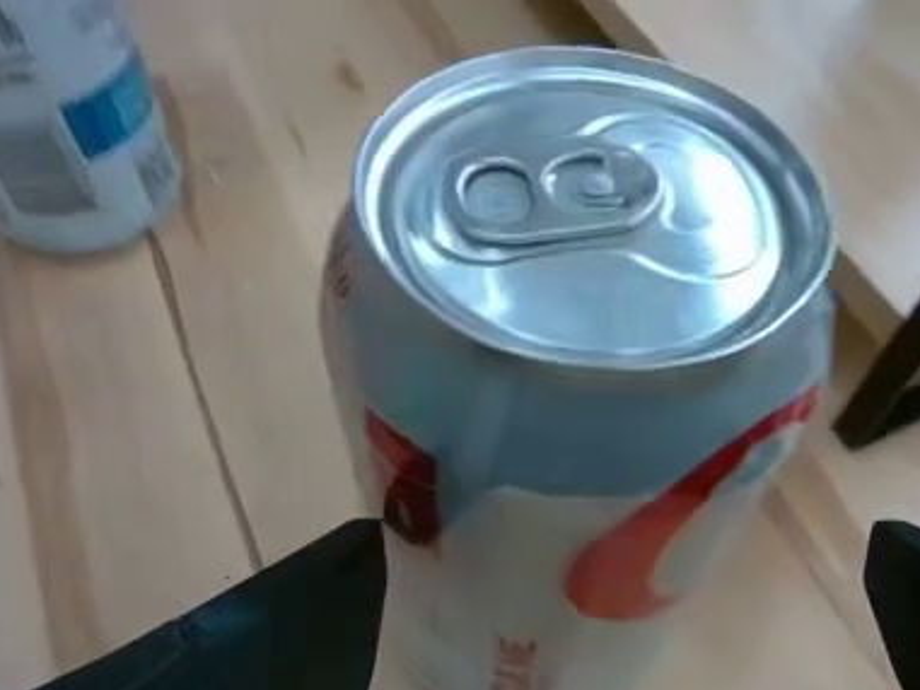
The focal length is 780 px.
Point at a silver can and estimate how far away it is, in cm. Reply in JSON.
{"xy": [580, 302], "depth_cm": 7.7}
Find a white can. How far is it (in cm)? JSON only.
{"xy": [15, 73], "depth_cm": 18.1}
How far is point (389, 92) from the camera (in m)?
0.29
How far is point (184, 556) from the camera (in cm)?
18.4
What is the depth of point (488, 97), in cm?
9.5
